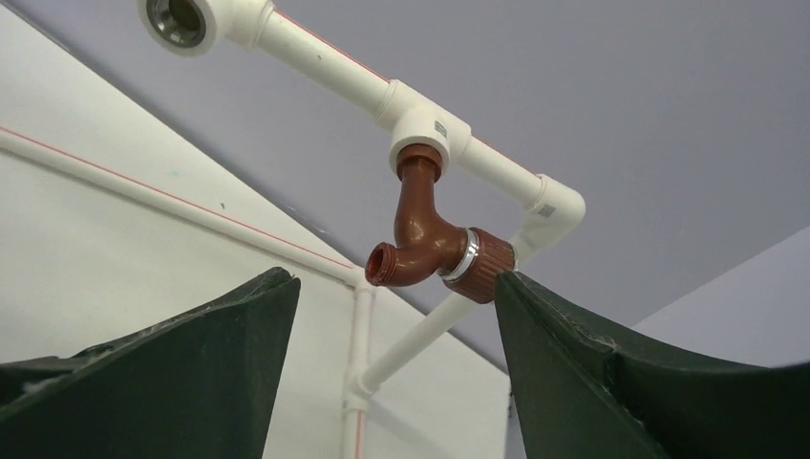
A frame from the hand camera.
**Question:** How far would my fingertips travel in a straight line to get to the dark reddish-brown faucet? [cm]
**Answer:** 6.2 cm

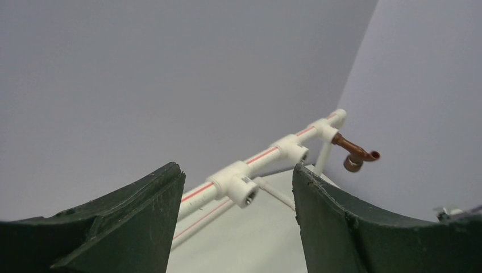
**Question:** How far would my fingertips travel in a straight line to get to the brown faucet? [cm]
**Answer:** 43.2 cm

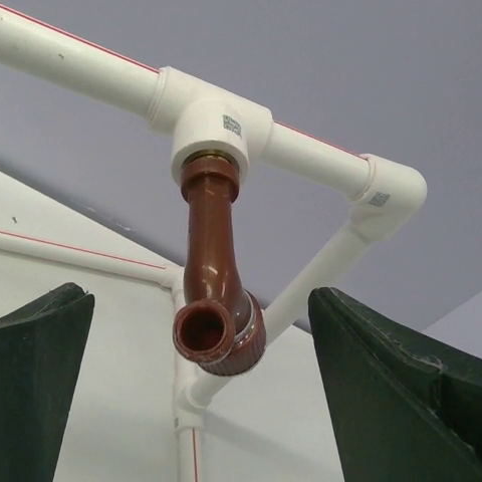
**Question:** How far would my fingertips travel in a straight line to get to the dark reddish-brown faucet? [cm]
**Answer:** 1.5 cm

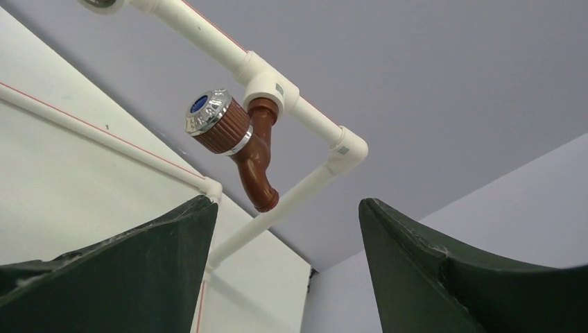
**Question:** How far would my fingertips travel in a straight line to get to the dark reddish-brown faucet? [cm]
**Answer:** 6.6 cm

